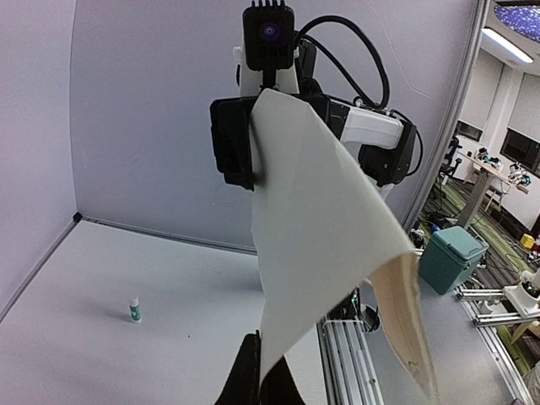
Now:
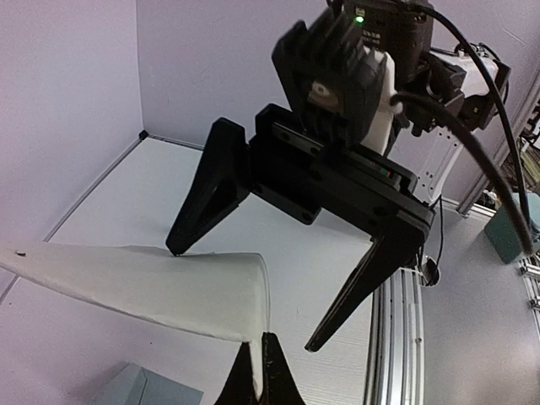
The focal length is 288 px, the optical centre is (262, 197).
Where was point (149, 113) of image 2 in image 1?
[82, 195]
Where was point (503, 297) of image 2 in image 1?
[445, 324]
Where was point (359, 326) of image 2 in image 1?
[314, 380]
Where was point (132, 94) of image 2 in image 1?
[65, 176]
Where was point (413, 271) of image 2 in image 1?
[354, 321]
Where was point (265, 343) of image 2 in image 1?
on the gripper
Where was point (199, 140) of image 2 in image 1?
[132, 221]
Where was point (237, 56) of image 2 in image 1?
[165, 138]
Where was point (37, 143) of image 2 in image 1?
out of view
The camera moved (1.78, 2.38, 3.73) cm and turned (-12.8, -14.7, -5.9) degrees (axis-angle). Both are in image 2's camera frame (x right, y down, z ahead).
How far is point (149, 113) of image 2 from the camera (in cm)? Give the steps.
Match in image 1: (82, 195)
Lens distortion: too large to triangulate
Depth ≈ 81.8 cm
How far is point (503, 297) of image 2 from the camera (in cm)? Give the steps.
Match in image 1: (445, 324)
Lens distortion: too large to triangulate
Depth ≈ 54.0 cm
